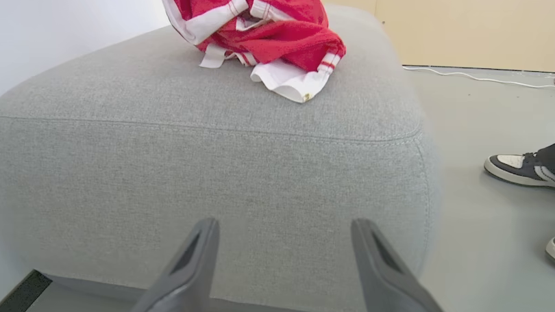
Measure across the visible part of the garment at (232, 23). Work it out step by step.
True size ≈ 15.9 cm
Opposite edges: (171, 23), (327, 23)
Size in the image = 327 - 171 = 156 px
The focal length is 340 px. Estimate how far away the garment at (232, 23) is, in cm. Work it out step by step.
Distance from the camera = focal length · true size / size in the image = 340 · 15.9 / 156 = 34.7 cm
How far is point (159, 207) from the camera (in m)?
0.331
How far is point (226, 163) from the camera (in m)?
0.307
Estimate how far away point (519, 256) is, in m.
0.612
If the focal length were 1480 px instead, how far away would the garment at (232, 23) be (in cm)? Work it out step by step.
Distance from the camera = focal length · true size / size in the image = 1480 · 15.9 / 156 = 150.8 cm
